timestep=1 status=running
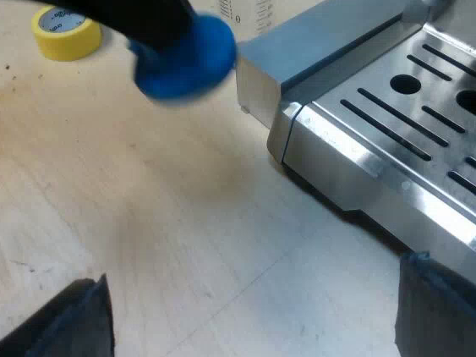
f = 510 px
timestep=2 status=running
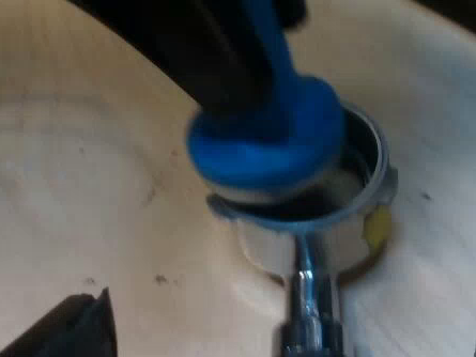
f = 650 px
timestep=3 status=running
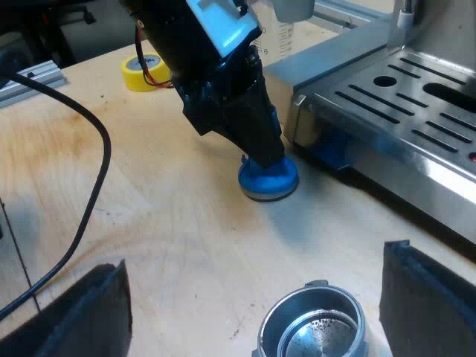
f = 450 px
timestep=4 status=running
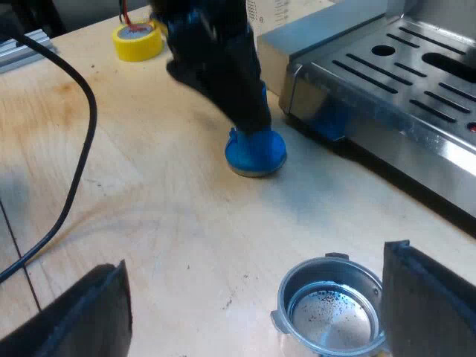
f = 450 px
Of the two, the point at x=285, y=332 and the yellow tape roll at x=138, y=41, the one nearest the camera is the point at x=285, y=332.
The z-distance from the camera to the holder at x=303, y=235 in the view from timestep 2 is 8.0 in.
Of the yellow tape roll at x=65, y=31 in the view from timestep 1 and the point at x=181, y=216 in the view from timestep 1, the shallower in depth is the point at x=181, y=216 in the view from timestep 1.
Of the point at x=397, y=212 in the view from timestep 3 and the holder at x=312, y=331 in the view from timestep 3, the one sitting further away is the point at x=397, y=212 in the view from timestep 3.
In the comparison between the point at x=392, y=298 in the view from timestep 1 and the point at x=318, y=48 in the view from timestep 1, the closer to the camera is the point at x=392, y=298 in the view from timestep 1.
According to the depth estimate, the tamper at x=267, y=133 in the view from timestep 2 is 7.6 in from the camera.
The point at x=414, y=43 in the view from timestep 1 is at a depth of 14.1 in.
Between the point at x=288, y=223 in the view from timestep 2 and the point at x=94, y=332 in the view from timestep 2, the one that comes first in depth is the point at x=94, y=332 in the view from timestep 2.
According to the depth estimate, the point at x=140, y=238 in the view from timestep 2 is 10.1 in from the camera.
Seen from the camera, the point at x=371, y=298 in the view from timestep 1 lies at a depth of 11.8 in.
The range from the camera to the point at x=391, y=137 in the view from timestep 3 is 13.0 in.
